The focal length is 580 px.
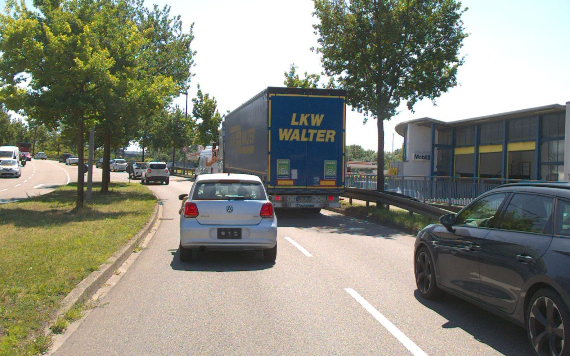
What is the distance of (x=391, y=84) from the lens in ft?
62.1

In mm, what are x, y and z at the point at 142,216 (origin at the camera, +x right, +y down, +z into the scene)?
(-3951, 1020, 16060)

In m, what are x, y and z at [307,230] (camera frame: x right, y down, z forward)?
(0.58, 1.29, 14.97)

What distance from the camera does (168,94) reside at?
19.8m

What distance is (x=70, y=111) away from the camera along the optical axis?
58.9 ft

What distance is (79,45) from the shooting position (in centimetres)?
1676

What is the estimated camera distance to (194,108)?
54.1 metres

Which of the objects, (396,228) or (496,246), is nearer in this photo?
(496,246)

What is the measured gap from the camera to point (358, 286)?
26.2 feet

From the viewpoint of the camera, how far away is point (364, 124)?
22.0 m

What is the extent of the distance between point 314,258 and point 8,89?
13.1 metres

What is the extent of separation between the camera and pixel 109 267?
8.26 meters

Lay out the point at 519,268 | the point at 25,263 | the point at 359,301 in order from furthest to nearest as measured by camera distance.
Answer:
the point at 25,263, the point at 359,301, the point at 519,268

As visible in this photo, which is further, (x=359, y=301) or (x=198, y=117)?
(x=198, y=117)

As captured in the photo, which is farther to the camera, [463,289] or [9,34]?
[9,34]

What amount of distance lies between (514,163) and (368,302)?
4321 centimetres

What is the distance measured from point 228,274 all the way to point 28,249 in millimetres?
3843

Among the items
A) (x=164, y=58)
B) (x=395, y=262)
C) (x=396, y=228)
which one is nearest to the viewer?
(x=395, y=262)

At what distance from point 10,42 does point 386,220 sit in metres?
11.7

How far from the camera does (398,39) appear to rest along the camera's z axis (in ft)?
65.1

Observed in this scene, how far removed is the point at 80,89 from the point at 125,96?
1411 mm

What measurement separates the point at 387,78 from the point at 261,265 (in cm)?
1098

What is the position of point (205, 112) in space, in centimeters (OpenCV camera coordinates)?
(-737, -587, 5390)
